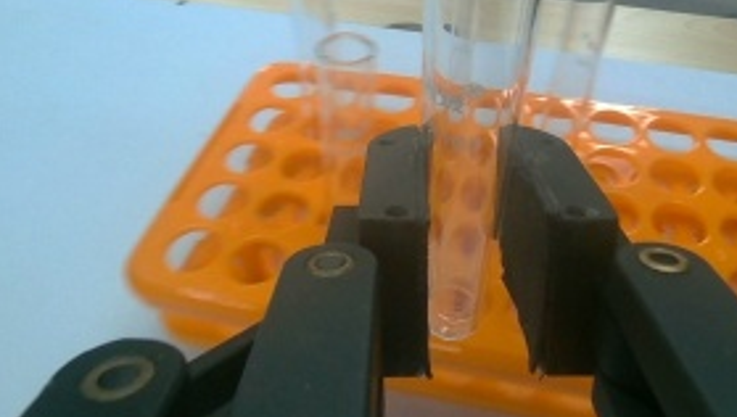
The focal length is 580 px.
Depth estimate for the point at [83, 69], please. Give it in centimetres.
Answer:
Looks like 35.4 centimetres.
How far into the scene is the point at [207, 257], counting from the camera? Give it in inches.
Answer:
7.8 inches.
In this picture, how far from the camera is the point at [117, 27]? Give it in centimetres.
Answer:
About 38.3 centimetres.
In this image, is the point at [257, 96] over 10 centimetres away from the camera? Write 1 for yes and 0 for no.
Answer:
1
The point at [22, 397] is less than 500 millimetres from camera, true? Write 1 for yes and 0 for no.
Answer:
1
